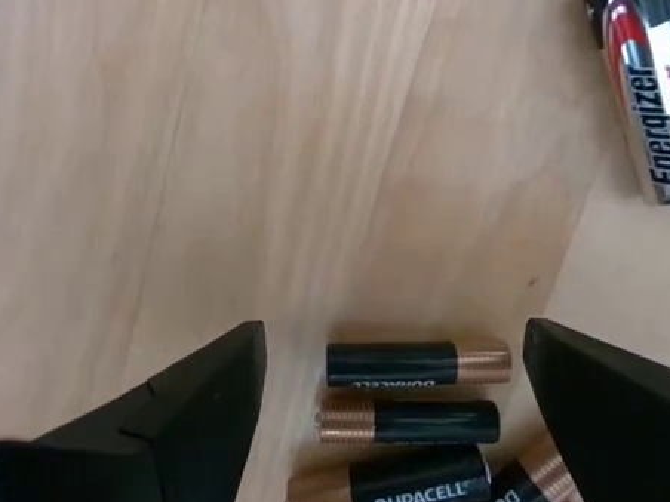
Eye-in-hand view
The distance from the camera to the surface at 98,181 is 4.3 inches.
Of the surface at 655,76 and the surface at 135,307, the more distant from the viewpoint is the surface at 135,307.
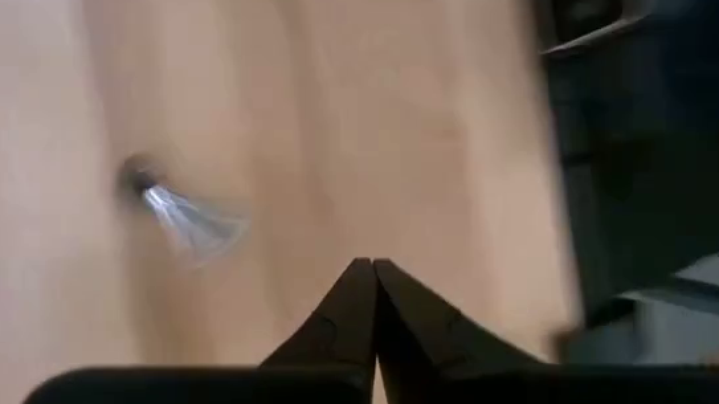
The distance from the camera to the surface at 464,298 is 6.8 inches.
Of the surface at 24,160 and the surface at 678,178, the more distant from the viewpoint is the surface at 678,178.
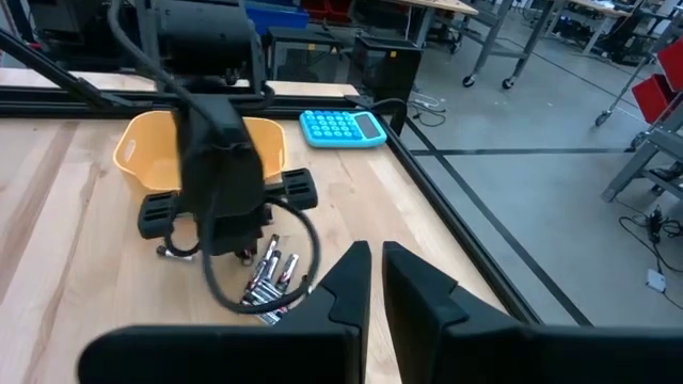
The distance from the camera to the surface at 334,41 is 92.6 inches.
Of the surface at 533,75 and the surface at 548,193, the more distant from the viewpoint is the surface at 533,75.
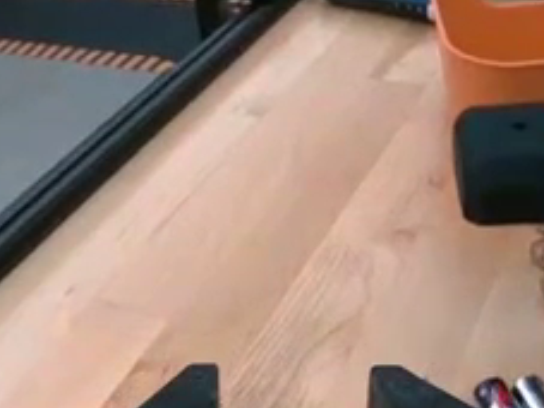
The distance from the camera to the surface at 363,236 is 16.7 inches.
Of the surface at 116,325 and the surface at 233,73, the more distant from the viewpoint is the surface at 233,73.
